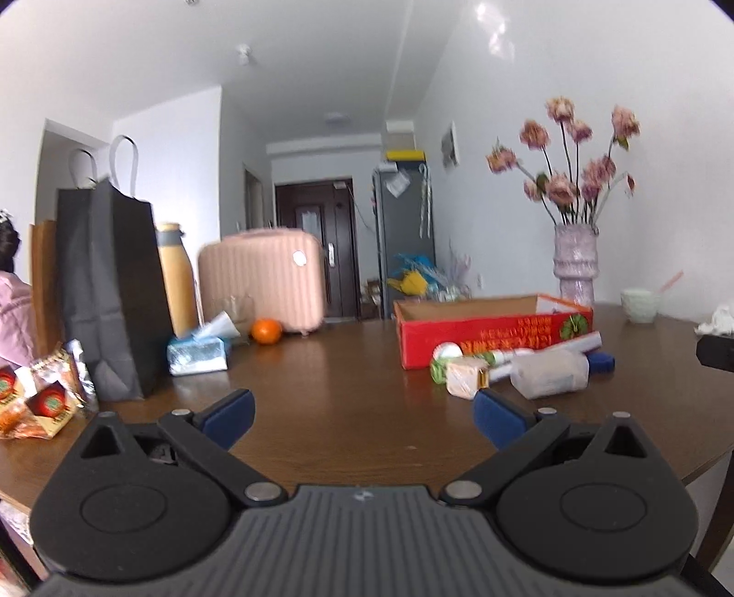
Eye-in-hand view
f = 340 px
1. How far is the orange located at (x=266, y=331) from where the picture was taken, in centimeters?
approximately 69.1 cm
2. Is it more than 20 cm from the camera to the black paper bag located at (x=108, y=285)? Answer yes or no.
yes
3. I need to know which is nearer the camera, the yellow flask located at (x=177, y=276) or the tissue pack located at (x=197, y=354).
the tissue pack
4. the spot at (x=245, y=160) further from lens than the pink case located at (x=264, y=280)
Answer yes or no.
yes
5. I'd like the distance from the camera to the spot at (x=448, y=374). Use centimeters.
approximately 39.0 cm
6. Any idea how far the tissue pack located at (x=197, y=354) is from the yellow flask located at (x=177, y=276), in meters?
approximately 0.343 m
